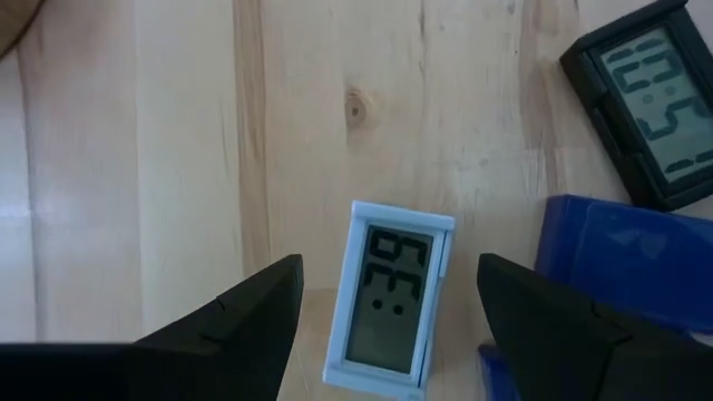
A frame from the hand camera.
(1) State whether the black display seen at (653, 100) appears left or right of the gripper. Reply in plain English.
Solution: In the photo, the black display seen at (653, 100) is found to the right of the gripper.
(2) Check whether the dark blue rectangle seen at (624, 262) sits less than 3 cm away from the jaw tips. True or false?
Solution: False
(3) What is the depth gap between the gripper fingertips and the black display seen at (653, 100), along the approach direction only? Reply in plain English.
Solution: The gripper's remaining advance to be level with the black display seen at (653, 100) is 1.7 cm.
(4) what move, relative to the hand itself, reaches the small white digital display seen at (389, 301)
Reply in plain English.
Solution: The end effector reaches the small white digital display seen at (389, 301) with its fingertips after moving 0.0 cm left, 1.5 cm down and 0.3 cm forward.
(5) Please tell me how far I should go up or down in the tool frame to center on the black display seen at (653, 100). Reply in plain English.
Solution: On the wrist cam picture, the black display seen at (653, 100) is away from where the fingers aim, vertically, by 4.8 cm up.
